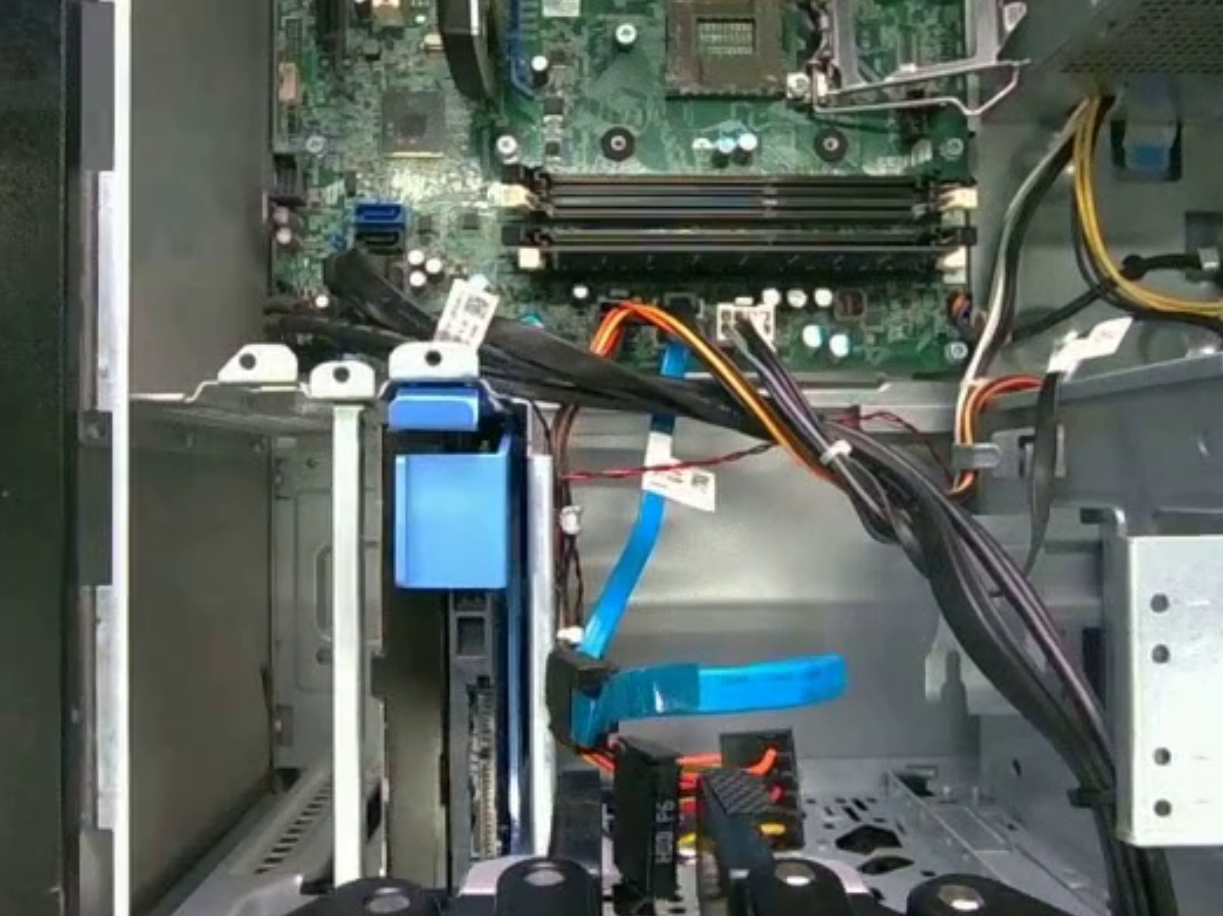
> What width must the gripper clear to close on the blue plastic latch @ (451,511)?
2.2 cm
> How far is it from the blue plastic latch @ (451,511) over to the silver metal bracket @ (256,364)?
4.7 cm
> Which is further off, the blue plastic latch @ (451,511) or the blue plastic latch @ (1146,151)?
The blue plastic latch @ (1146,151)
